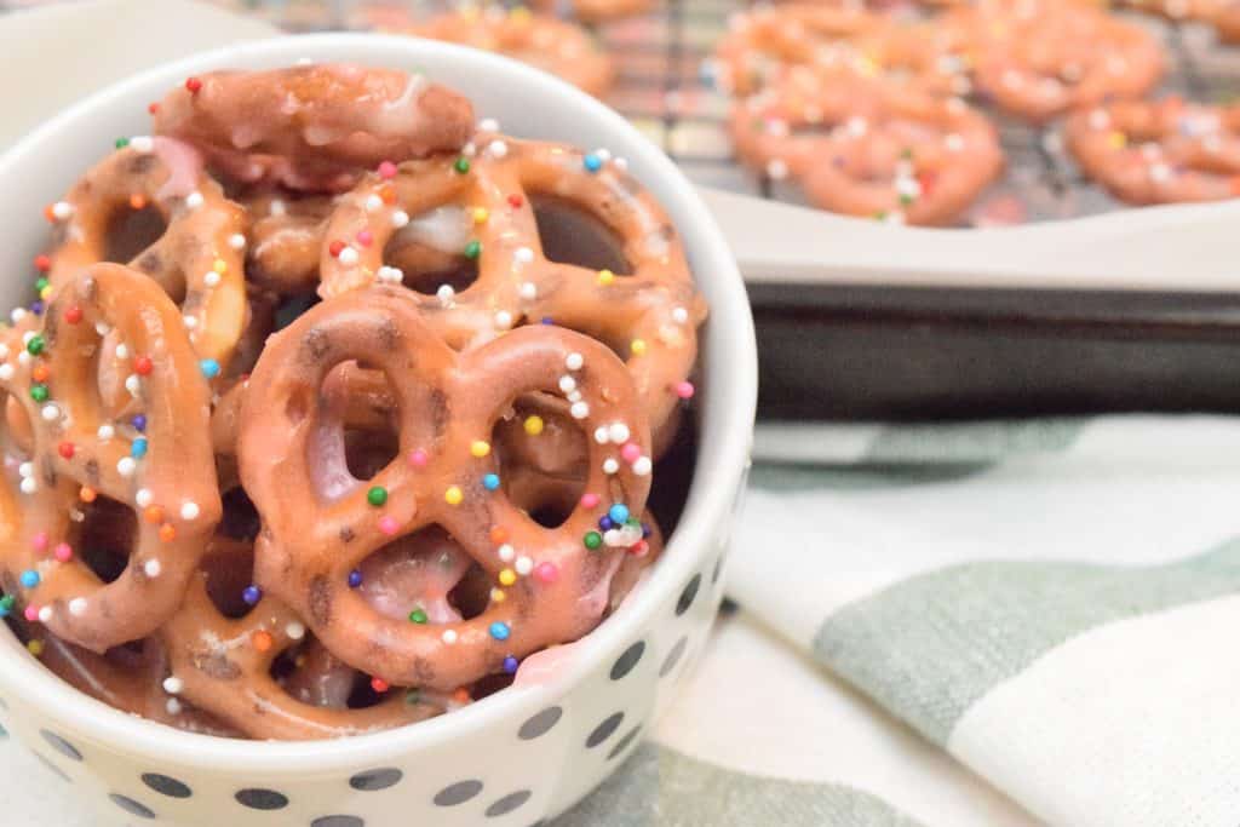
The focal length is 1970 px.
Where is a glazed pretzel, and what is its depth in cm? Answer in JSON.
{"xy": [429, 484], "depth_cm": 23.5}
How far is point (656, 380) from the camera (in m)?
0.248
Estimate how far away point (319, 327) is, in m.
0.231
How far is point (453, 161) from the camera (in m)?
0.265
